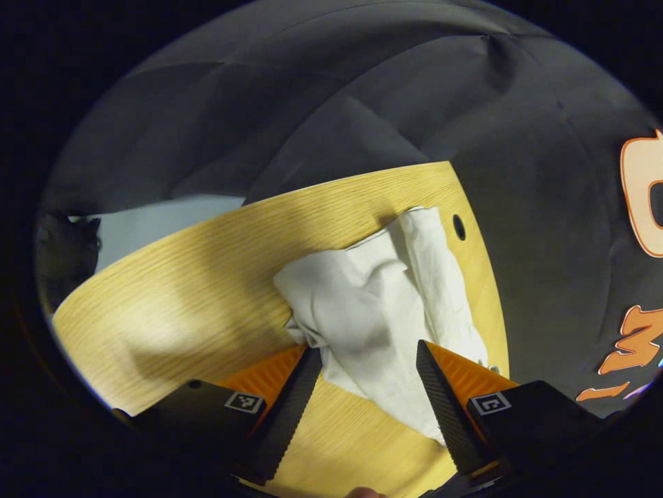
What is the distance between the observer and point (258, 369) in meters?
0.099

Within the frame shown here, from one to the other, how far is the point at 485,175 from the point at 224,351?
1.613 feet

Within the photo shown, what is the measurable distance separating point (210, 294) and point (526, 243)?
52.4 centimetres

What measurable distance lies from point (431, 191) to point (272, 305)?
0.961 ft

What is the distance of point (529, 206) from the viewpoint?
0.291 metres

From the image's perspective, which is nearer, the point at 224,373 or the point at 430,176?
the point at 224,373

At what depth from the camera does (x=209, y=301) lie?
119mm

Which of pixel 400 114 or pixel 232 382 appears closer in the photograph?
pixel 232 382

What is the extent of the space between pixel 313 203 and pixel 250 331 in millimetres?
122

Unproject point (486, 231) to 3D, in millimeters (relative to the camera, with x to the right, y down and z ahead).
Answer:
(336, -46, 396)

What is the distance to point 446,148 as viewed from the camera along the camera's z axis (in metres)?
0.366

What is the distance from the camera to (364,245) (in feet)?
0.622

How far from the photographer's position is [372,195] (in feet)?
0.743

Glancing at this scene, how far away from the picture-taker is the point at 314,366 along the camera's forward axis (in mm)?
123

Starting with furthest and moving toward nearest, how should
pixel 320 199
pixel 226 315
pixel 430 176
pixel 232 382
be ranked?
pixel 430 176, pixel 320 199, pixel 226 315, pixel 232 382

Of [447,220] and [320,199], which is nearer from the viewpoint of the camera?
[320,199]

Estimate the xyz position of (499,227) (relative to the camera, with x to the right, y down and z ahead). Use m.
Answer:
(0.352, -0.054, 0.367)

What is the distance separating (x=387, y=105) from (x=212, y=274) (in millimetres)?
456

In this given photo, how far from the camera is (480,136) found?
0.296 m

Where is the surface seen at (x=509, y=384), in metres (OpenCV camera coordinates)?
(0.078, 0.073, 0.057)

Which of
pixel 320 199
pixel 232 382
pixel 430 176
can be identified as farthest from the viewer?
pixel 430 176

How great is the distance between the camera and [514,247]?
0.355 metres

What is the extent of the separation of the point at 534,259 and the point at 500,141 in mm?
293
